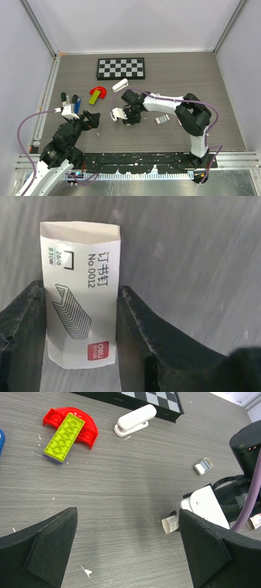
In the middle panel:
Input: Could you tell me whether the small white staple box at [80, 253] would fit into a gap 1.3 centimeters wide?
[A] No
[B] Yes
Output: A
